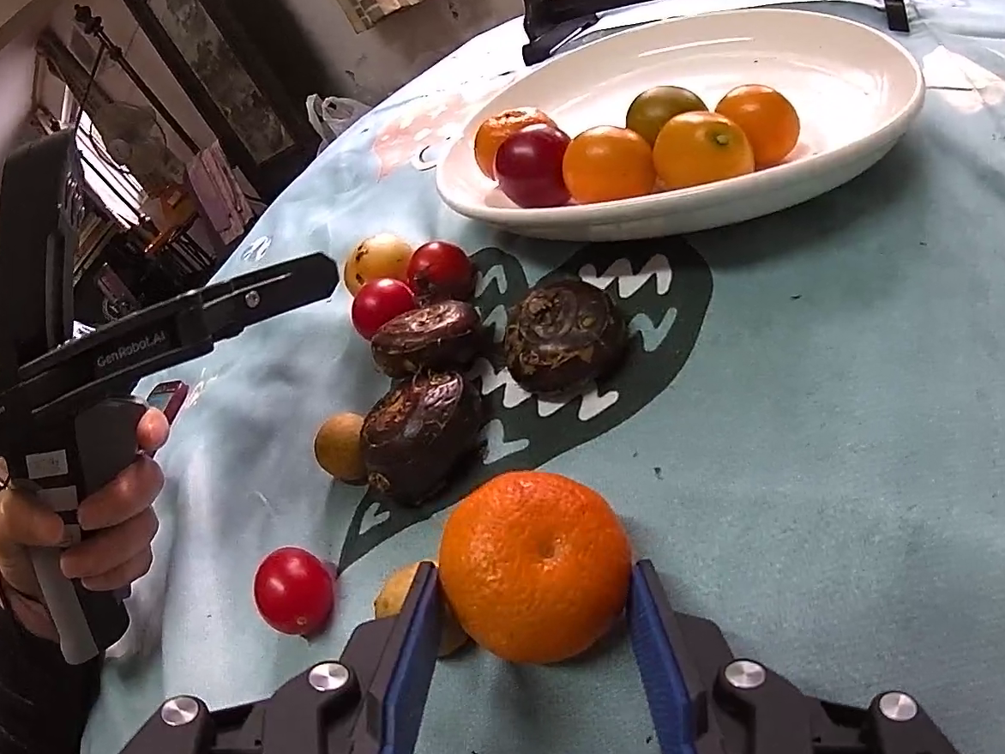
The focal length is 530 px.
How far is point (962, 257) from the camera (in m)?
0.127
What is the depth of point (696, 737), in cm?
6.7
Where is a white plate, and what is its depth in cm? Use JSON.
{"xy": [853, 85], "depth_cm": 19.1}
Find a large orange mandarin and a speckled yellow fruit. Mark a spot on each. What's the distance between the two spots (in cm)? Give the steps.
Large orange mandarin: pixel (534, 557), depth ~ 10.9 cm
Speckled yellow fruit: pixel (339, 437), depth ~ 18.8 cm
Difference in the image plane ~ 7.8 cm
Depth difference = 18.8 - 10.9 = 7.9 cm
Distance = sqrt(difference in the image plane**2 + depth difference**2) = sqrt(7.8**2 + 7.9**2) = 11.1 cm
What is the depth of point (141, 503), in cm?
17.0
